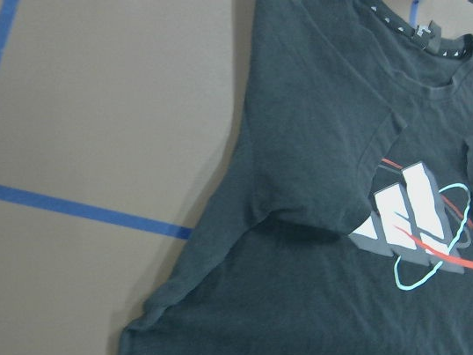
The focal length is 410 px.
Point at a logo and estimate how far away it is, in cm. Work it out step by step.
Location: (410, 228)
Edges: (395, 163), (427, 280)
Size in the image = √((427 − 395)² + (280 − 163)²) = 121 px
Physical size ≈ 12.5 cm
Distance from the camera = focal length × physical size ÷ size in the image = 410 × 12.5 ÷ 121 = 42.4 cm
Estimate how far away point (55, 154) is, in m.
0.291
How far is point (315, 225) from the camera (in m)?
0.343
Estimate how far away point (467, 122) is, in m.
0.494
